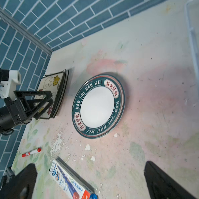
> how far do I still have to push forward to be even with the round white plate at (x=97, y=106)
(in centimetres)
27.6
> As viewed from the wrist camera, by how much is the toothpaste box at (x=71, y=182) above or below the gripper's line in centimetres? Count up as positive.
-25.6
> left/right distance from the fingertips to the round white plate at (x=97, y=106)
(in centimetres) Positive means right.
+3.4
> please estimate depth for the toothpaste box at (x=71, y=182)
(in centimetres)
33.2
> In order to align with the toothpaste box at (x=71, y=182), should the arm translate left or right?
left
